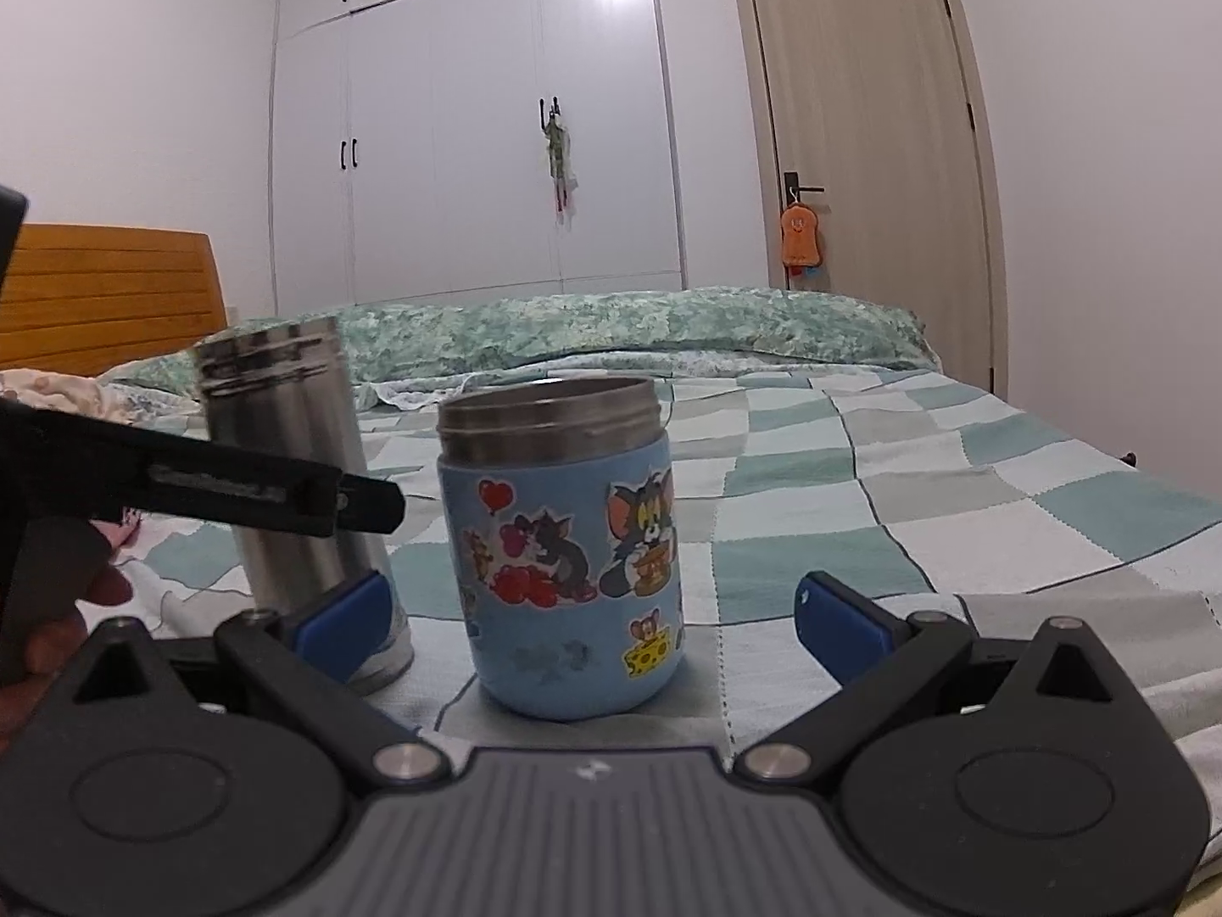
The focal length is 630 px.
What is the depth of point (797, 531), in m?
0.354
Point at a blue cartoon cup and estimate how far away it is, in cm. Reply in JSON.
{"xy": [568, 561], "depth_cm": 18.9}
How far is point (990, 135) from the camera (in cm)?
191.3
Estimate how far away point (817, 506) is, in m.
0.393
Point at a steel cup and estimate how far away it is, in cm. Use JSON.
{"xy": [288, 416], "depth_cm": 20.7}
